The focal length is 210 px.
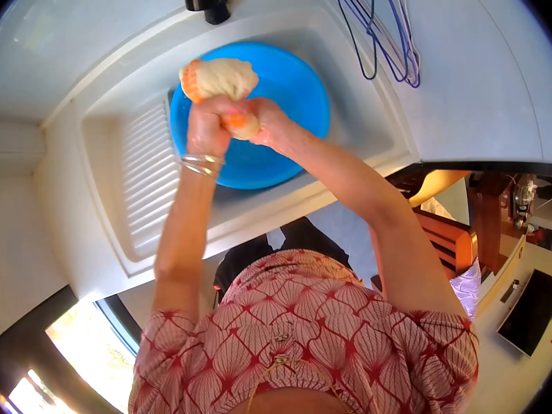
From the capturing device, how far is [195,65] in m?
0.22

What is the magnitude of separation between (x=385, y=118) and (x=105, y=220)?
695mm

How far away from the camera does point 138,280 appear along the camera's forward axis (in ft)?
1.32

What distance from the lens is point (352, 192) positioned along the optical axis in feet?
0.90

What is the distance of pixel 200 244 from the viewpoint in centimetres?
28.5

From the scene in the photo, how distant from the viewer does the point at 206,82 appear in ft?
0.72

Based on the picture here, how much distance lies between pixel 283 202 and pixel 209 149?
0.649ft

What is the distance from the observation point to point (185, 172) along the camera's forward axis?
0.27 metres

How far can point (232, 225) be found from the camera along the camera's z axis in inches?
16.25

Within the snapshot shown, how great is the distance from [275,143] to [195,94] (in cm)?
14.2

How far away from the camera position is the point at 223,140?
0.28 m

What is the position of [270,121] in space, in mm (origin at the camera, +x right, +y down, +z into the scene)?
(-7, -128, 302)

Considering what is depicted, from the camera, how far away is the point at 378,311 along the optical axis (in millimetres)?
177

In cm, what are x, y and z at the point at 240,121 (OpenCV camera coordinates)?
(-4.7, -11.8, 27.4)

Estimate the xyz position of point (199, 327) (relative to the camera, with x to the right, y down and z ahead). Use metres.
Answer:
(-0.087, 0.140, 0.206)
